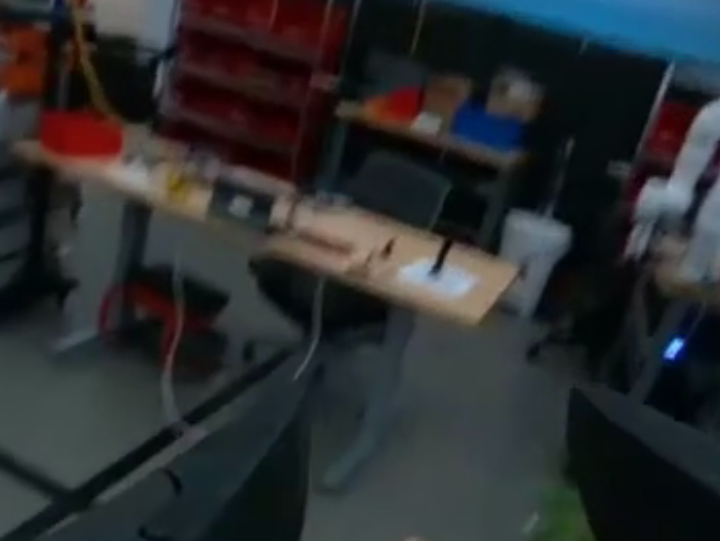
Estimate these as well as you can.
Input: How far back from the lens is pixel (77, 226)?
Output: about 11.3 ft
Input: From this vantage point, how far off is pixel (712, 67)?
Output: about 13.6 ft
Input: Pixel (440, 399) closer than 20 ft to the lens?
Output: yes
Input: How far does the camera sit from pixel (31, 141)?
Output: about 9.0 ft
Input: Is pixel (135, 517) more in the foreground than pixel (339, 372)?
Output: yes
